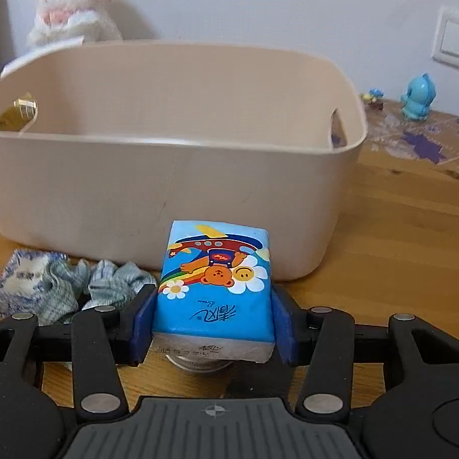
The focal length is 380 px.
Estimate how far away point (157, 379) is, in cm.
21.4
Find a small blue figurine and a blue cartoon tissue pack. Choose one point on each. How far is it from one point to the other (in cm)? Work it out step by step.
Small blue figurine: pixel (420, 92), depth: about 49.2 cm
Blue cartoon tissue pack: pixel (212, 309), depth: about 12.3 cm
Offset across the image: about 37.1 cm
Depth offset = 49.2 - 12.3 = 36.9 cm
Distance = sqrt(offset across the image^2 + depth offset^2) = sqrt(37.1^2 + 36.9^2) = 52.3 cm
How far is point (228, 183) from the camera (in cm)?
20.6
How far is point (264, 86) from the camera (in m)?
0.369
